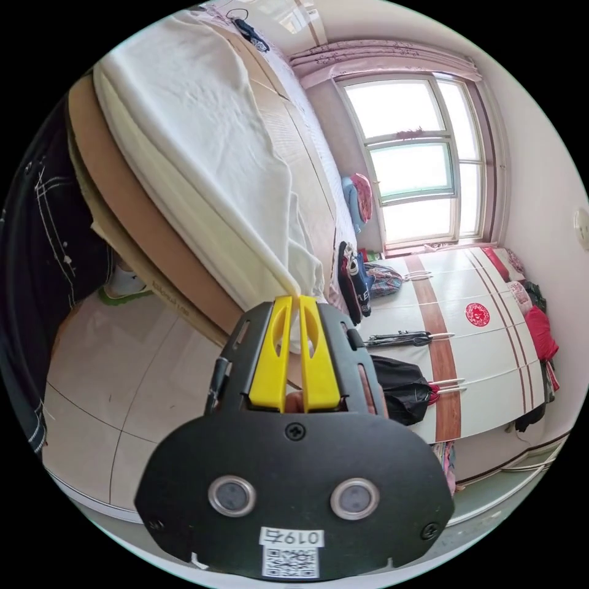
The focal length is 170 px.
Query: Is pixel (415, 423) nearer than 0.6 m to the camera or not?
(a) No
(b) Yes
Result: (a) No
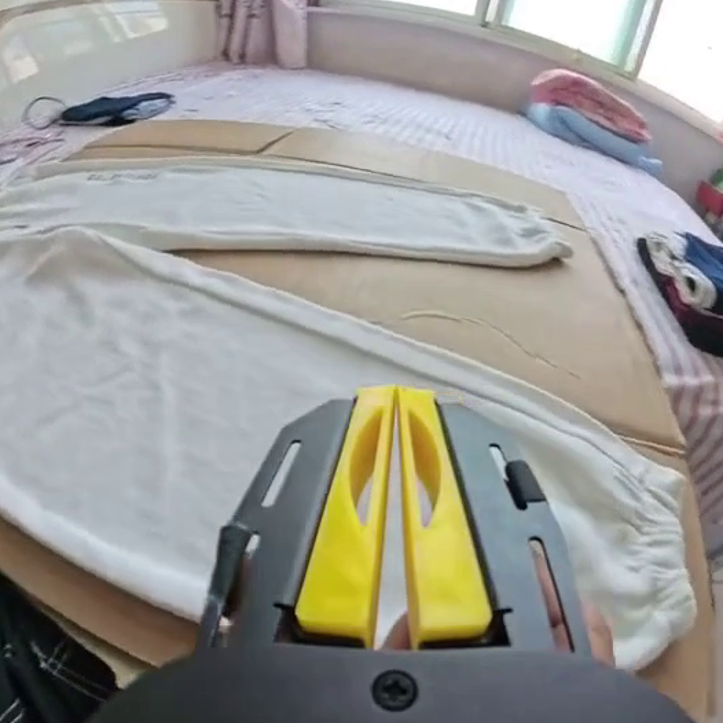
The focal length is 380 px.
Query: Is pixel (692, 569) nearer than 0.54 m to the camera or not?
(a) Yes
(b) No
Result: (a) Yes
